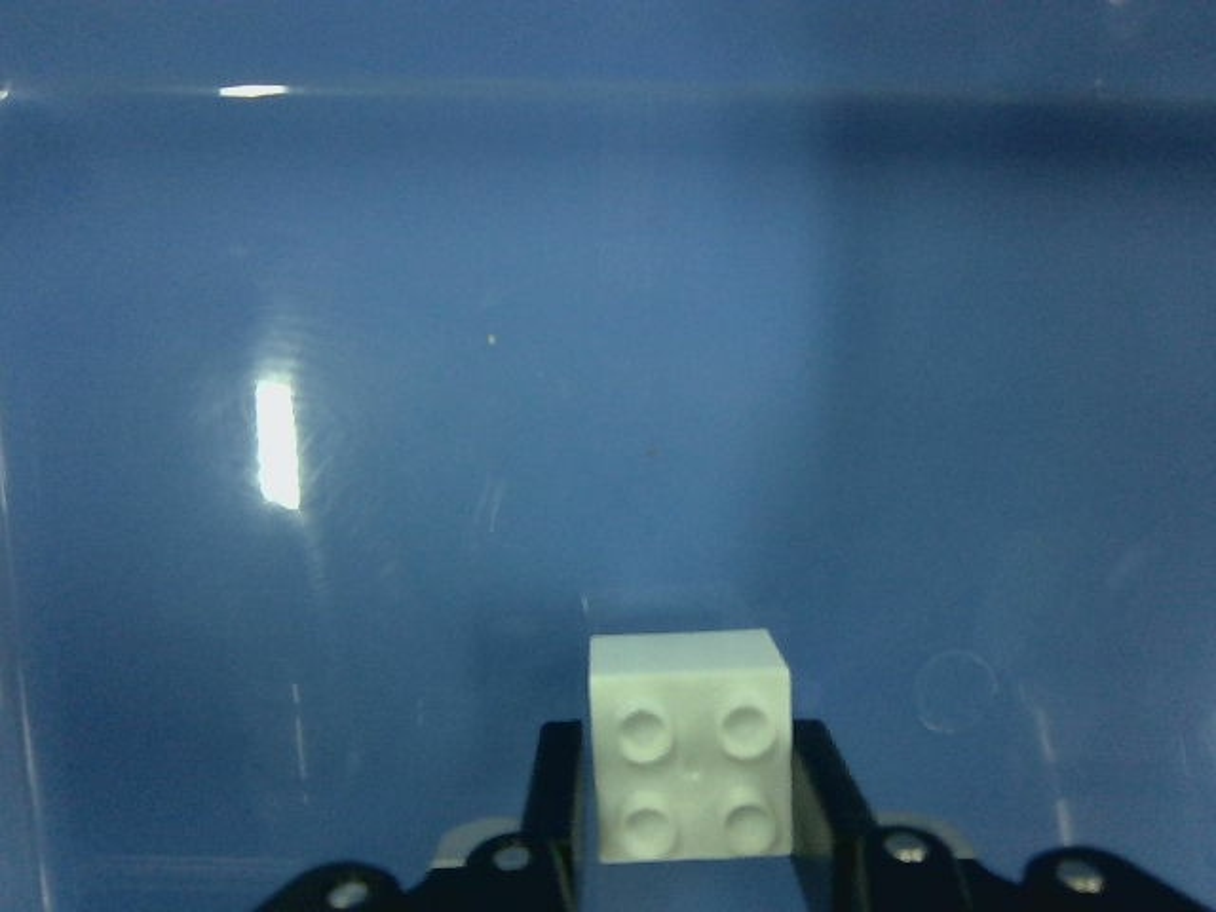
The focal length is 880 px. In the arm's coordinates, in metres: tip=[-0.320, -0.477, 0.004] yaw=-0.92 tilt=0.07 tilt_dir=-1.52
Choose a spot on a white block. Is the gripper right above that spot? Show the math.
White block: at (690, 707)
Where the gripper would land: (681, 774)
Offset right in the image: about 0.000 m
Offset up in the image: about 0.019 m
Image right, in the arm's axes = (cos(yaw), sin(yaw)) = (cos(-0.92), sin(-0.92)) = (0.606, -0.796)
Image up, in the arm's axes = (-sin(yaw), cos(yaw)) = (0.796, 0.606)
Move = offset right * image right + offset up * image up = 0.000 * (0.606, -0.796) + 0.019 * (0.796, 0.606) = (0.015, 0.012) m
New position = tip + move = (-0.320, -0.477) + (0.015, 0.012) = (-0.305, -0.465) m
Length of the move = sqrt(0.015^2 + 0.012^2) = 0.019 m
Lined up (within 0.02 m)? 0.019 < 0.02, so yes
